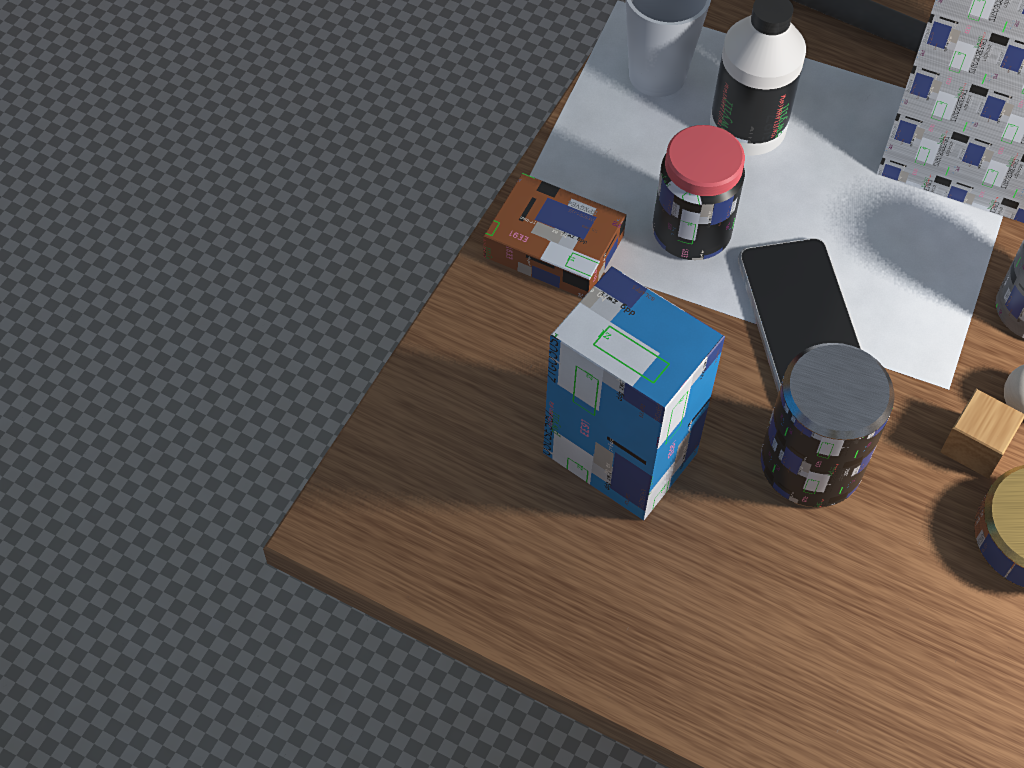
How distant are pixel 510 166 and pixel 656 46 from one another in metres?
0.88

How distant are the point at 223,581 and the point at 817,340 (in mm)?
885

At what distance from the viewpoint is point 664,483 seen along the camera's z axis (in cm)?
112.5

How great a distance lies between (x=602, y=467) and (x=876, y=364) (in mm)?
198

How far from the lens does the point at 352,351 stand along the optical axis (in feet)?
6.56

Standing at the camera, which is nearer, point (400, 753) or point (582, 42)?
point (400, 753)

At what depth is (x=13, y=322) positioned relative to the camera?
2014mm

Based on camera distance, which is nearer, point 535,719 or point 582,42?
point 535,719

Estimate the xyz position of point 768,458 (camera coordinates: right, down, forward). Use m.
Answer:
(0.180, 0.052, 1.134)

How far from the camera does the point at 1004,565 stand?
1.10 meters

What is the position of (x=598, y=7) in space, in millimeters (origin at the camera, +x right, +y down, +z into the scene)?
(123, -535, 2290)

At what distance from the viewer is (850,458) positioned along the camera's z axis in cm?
107.8

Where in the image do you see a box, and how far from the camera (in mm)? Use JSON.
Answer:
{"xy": [628, 391], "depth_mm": 1012}

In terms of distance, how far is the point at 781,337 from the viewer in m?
1.21

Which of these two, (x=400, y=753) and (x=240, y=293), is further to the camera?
(x=240, y=293)

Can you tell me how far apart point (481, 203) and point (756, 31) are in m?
0.93

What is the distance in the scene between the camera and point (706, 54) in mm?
1356

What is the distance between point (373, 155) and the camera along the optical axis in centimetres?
215.2

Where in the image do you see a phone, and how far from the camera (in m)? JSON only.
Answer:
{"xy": [795, 300], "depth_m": 1.223}
